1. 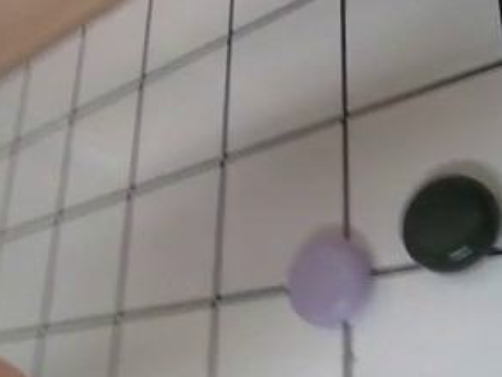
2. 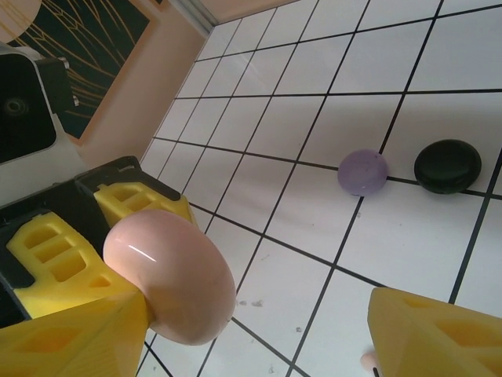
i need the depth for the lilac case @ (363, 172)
303 mm
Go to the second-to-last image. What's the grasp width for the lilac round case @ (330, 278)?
46 mm
